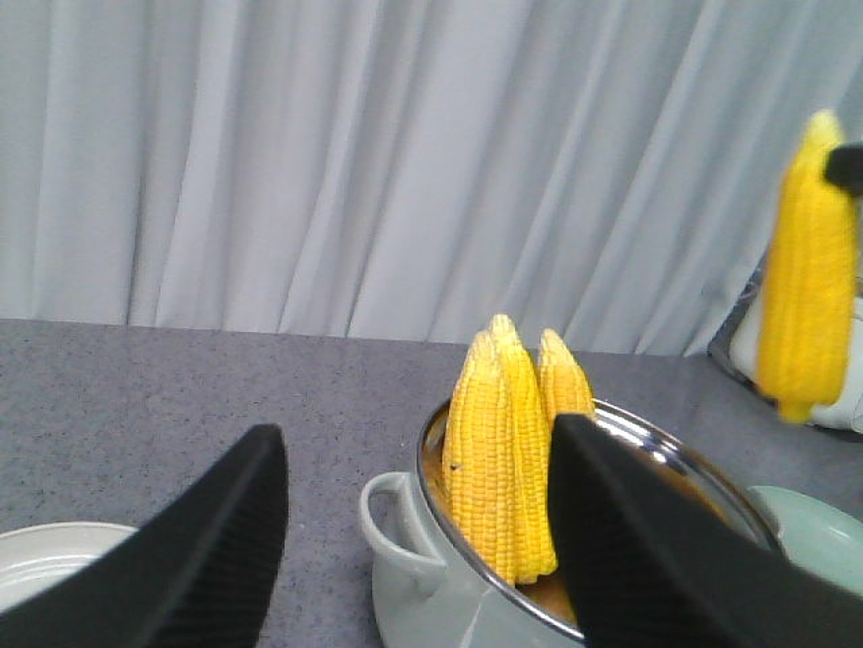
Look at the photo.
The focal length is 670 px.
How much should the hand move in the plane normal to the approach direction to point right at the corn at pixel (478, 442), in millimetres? Right: 43 millimetres, then down: 167 millimetres
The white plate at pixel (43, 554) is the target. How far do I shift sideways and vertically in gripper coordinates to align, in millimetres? Left: 230 millimetres, then down: 235 millimetres
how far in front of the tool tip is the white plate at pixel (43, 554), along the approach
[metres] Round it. 0.24 metres
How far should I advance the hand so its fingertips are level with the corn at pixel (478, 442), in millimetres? 254 millimetres
